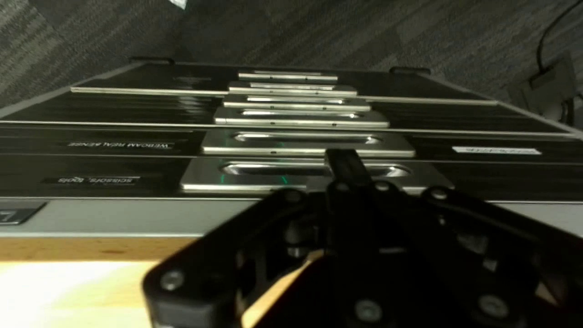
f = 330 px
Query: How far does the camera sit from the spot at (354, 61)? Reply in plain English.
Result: 101.9 cm.
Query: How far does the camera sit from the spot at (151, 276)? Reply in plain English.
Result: 8.3 cm.
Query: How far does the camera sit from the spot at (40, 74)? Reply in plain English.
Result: 98.7 cm.
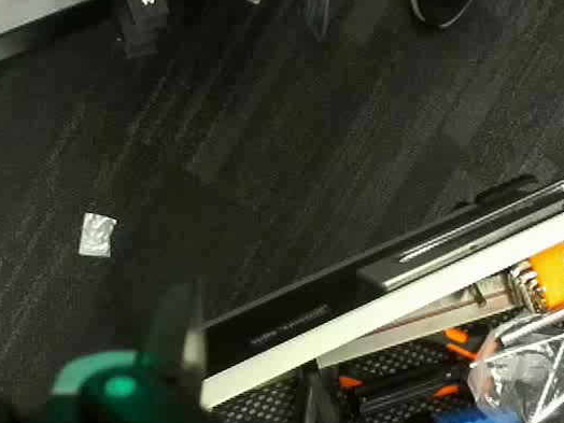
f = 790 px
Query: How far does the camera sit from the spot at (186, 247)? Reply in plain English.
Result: 128.6 cm.
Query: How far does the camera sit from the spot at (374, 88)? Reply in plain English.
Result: 133.4 cm.
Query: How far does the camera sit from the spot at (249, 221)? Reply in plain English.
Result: 130.5 cm.
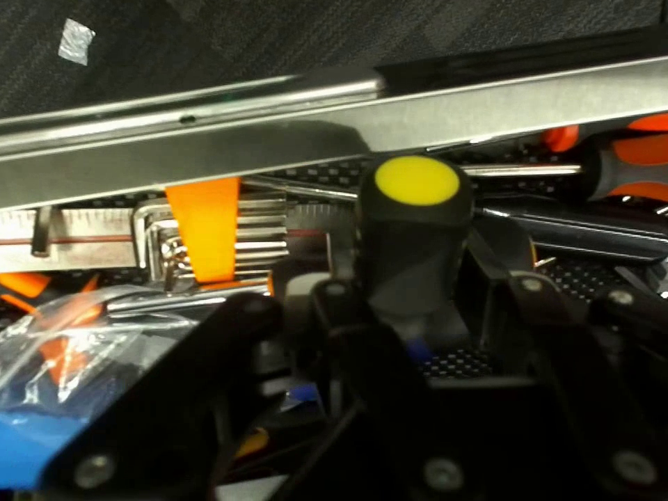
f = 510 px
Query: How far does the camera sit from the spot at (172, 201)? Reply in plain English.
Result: 20.7 cm.
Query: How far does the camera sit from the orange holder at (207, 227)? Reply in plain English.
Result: 21.2 cm.
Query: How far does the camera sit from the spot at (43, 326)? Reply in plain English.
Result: 21.9 cm.
